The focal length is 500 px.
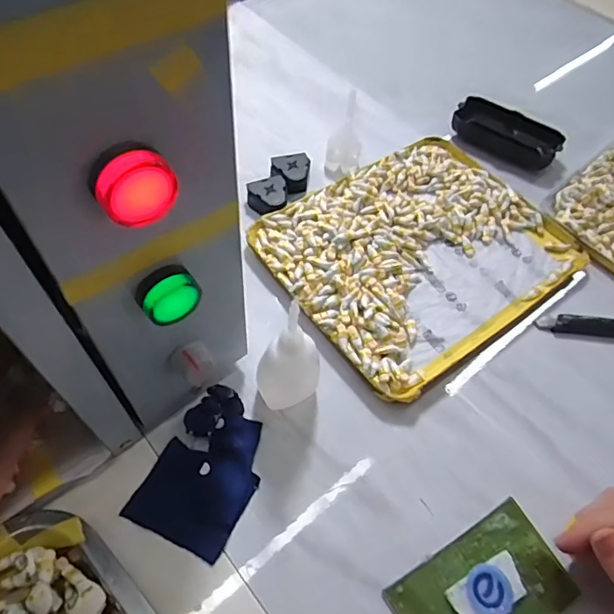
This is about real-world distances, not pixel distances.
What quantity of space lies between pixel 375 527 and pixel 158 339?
0.594 ft

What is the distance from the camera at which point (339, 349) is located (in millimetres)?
371

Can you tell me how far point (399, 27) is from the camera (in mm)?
664

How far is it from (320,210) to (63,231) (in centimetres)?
28.0

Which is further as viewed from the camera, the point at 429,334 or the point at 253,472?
the point at 429,334

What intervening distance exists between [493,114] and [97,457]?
49.3 centimetres

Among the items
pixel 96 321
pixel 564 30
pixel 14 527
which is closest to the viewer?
pixel 96 321

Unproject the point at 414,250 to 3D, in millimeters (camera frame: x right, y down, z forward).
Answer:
(93, -49, 428)

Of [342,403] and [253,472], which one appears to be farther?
[342,403]

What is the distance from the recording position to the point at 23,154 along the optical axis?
0.507ft

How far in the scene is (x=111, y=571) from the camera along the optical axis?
27.8 centimetres

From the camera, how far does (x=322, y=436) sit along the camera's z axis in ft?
1.137

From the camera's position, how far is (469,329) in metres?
0.397

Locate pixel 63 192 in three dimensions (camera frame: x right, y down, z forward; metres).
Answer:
(-0.084, -0.039, 0.171)

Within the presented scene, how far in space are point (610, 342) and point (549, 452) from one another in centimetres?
12.0

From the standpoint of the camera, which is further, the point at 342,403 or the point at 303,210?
the point at 303,210

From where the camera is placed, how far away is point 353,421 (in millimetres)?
354

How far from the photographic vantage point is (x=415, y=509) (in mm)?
324

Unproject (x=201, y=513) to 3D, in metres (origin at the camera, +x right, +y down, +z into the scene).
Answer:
(-0.066, 0.129, 0.310)

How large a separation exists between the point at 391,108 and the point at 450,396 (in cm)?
34.4

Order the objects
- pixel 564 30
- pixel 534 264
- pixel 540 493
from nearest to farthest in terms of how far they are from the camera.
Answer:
1. pixel 540 493
2. pixel 534 264
3. pixel 564 30

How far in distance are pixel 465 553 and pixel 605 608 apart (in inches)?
3.30

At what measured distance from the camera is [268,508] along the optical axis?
1.048 ft
